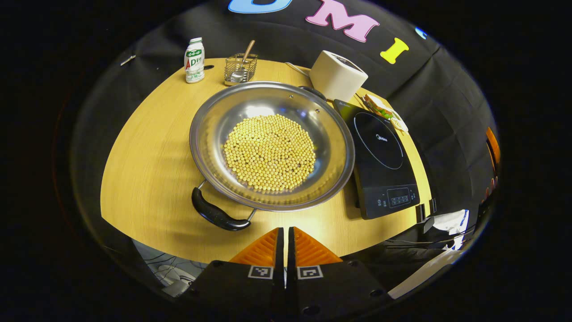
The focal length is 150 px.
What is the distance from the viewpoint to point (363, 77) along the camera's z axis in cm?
31.5

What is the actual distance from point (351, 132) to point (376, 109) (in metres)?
0.306

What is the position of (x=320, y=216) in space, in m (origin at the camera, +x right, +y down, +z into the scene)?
(0.057, 0.106, 0.242)

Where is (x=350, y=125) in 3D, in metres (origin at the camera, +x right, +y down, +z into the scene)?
(0.145, -0.104, 0.310)

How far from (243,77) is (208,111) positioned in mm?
227

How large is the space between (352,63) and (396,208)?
551 mm

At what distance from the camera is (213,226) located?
0.603ft

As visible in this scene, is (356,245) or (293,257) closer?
(293,257)

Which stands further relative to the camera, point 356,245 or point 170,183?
point 356,245

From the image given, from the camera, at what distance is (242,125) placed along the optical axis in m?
0.257

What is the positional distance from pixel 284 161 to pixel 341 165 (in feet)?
0.321

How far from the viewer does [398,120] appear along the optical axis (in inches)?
20.27

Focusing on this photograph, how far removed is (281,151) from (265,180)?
0.218 ft

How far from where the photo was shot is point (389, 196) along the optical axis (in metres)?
0.239

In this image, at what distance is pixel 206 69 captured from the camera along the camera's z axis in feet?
1.192

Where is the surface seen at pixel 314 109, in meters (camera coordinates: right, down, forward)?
(0.053, -0.130, 0.279)

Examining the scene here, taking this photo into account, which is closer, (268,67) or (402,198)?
(402,198)

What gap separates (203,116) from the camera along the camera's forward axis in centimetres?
18.4

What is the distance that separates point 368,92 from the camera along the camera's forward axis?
2.025ft

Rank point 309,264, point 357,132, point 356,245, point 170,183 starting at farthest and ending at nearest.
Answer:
point 357,132, point 356,245, point 170,183, point 309,264

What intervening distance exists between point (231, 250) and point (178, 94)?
1.489 ft

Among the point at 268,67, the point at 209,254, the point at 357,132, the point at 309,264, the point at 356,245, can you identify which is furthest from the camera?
the point at 268,67

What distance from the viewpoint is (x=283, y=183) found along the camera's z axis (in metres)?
0.232
